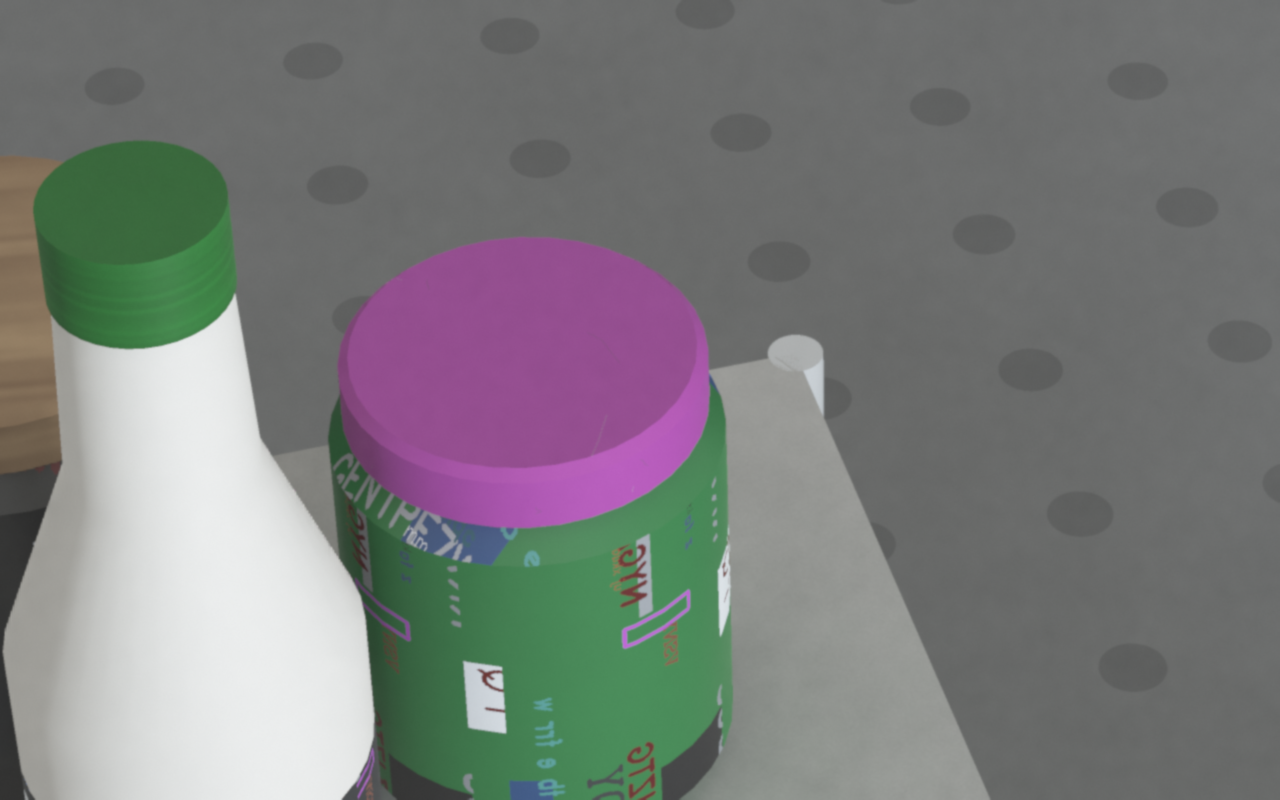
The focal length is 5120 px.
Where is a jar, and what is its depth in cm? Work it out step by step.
Pixel: (536, 526)
Opposite edges: (336, 524), (728, 515)
Size in pixels = √((728 − 336)² + (524 − 515)²) = 392 px
Real size ≈ 7.4 cm
Distance = focal length × real size ÷ size in pixels = 5120 × 7.4 ÷ 392 = 96.7 cm
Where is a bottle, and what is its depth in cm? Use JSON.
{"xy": [173, 525], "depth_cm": 81.0}
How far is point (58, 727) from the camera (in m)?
0.831
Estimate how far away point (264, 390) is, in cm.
143.2
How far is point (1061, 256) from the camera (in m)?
1.465
